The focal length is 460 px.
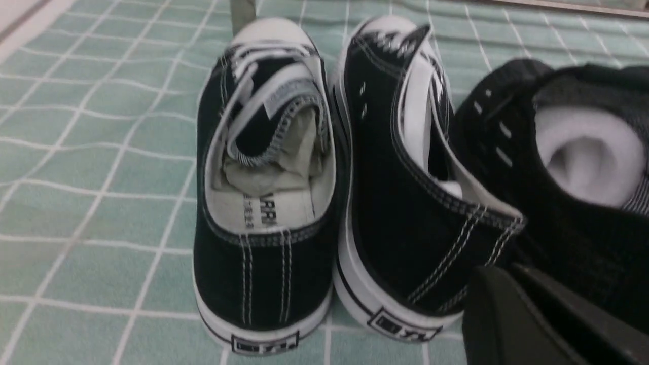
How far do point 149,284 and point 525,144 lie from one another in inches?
8.43

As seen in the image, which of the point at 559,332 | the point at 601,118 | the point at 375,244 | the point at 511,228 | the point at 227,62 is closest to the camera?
the point at 559,332

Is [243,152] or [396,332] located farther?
[243,152]

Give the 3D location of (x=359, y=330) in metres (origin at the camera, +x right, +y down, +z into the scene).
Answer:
(0.017, 0.076, 0.243)

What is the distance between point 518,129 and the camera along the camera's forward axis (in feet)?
0.794

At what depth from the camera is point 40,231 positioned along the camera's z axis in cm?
27.4

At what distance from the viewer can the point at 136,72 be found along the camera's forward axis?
0.404 m

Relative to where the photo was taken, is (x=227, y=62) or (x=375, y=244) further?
(x=227, y=62)

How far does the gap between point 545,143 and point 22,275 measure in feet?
0.971

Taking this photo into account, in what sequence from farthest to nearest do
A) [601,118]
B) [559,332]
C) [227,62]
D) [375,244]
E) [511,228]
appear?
[227,62]
[601,118]
[375,244]
[511,228]
[559,332]

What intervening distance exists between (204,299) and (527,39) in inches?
19.81

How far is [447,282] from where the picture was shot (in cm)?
18.9

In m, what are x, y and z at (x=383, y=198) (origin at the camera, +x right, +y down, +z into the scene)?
(0.024, 0.005, 0.200)

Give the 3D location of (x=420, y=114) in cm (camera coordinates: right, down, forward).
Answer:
(4.7, -3.7, 23.3)

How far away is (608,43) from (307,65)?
1.528 ft

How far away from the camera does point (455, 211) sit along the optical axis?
174 mm

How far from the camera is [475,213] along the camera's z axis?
0.171m

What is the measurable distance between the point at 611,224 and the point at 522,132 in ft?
0.224

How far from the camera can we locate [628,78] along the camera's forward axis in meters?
0.229

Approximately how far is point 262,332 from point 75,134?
8.99 inches

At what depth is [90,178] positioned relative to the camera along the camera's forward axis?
12.12 inches

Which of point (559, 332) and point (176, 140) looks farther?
point (176, 140)

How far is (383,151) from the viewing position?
211 millimetres
